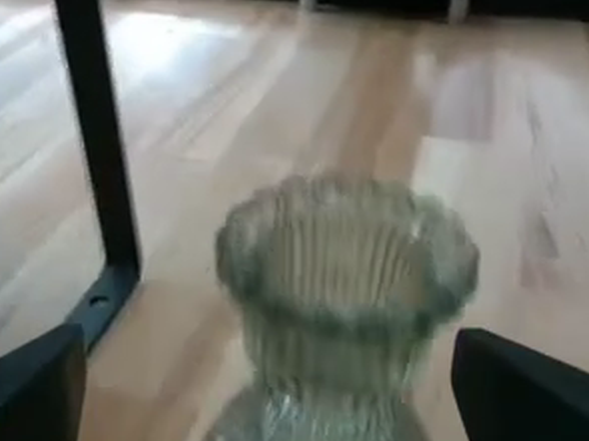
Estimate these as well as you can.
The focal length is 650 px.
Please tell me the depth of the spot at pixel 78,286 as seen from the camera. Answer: The depth is 25.0 centimeters.
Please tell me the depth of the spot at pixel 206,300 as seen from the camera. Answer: The depth is 24.7 centimeters.
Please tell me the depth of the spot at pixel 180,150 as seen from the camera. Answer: The depth is 34.5 centimeters.
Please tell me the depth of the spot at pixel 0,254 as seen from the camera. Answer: The depth is 26.5 centimeters.
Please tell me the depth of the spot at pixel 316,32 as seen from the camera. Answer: The depth is 50.9 centimeters.
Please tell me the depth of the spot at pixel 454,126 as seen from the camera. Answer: The depth is 38.4 centimeters.
